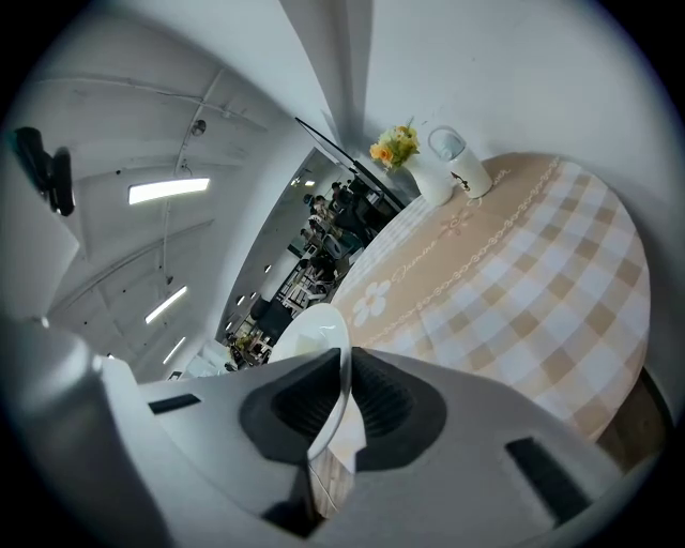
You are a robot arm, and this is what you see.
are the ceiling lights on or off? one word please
on
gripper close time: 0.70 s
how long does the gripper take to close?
the gripper takes 0.70 s to close.
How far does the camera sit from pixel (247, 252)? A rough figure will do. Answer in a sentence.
Pixel (247, 252) lies at roughly 11 feet from the camera.
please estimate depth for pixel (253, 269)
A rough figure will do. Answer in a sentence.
The distance from the camera to pixel (253, 269) is 13 feet.
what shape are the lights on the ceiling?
long, thin rectangles
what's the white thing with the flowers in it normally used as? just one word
vase
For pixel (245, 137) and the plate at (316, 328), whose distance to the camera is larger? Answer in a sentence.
Of the two, pixel (245, 137) and the plate at (316, 328), the farther is pixel (245, 137).
